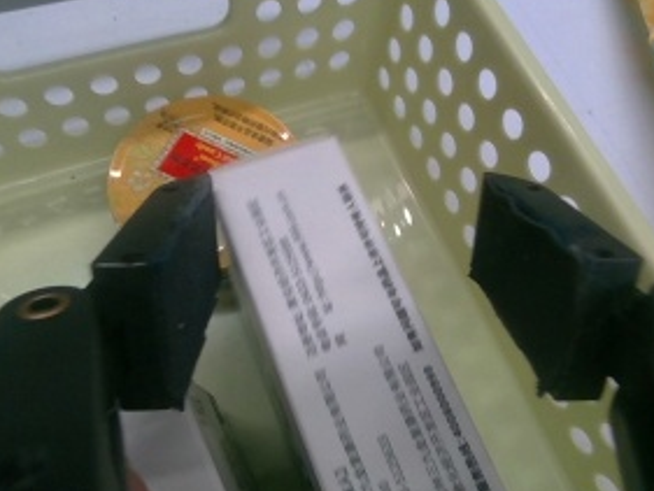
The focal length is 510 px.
does the camera sit more than 40 mm from the white box at x=352, y=350
Yes or no?
Yes.
I need the actual distance from the point at x=620, y=219 to the point at x=620, y=75, not the on-screen one. In millimeters, please.
167
what depth is the point at x=559, y=119 at
In millimeters, please.
131
